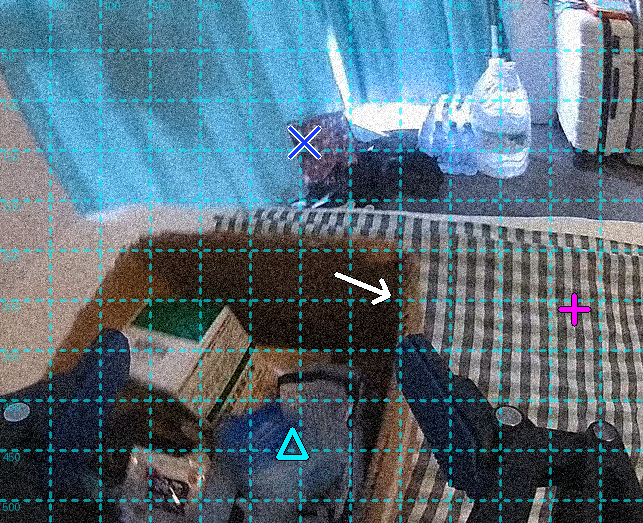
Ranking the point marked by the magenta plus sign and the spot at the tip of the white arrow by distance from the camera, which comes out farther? The point marked by the magenta plus sign.
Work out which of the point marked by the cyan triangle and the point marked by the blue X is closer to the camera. The point marked by the cyan triangle.
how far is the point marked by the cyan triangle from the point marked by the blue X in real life Approximately 143.0 cm.
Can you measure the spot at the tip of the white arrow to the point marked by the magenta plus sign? Approximately 20.0 cm.
